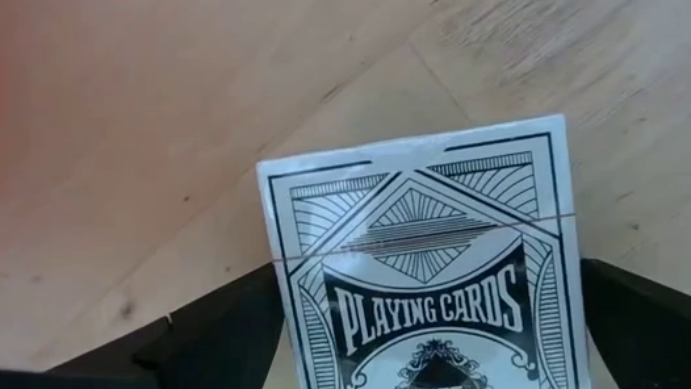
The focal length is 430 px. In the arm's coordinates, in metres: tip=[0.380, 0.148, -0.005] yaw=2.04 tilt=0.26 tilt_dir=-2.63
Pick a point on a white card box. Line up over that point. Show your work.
White card box: at (430, 287)
Going straight down, the gripper lands at: (430, 274)
Error right in the image ≈ -0.001 m
Error up in the image ≈ 0.003 m
Image right, in the arm's axes = (cos(yaw), sin(yaw)) = (cos(2.04), sin(2.04)) = (-0.452, 0.892)
Image up, in the arm's axes = (-sin(yaw), cos(yaw)) = (-0.892, -0.452)
Move = error right · image right + error up · image up = -0.001 · (-0.452, 0.892) + 0.003 · (-0.892, -0.452) = (-0.002, -0.002) m
Target = tip + move = (0.380, 0.148) + (-0.002, -0.002) = (0.378, 0.146) m
Length of the move = √((-0.002)² + (-0.002)²) = 0.003 m
Lined up to begin with (within 0.02 m)? 0.003 < 0.02, so yes
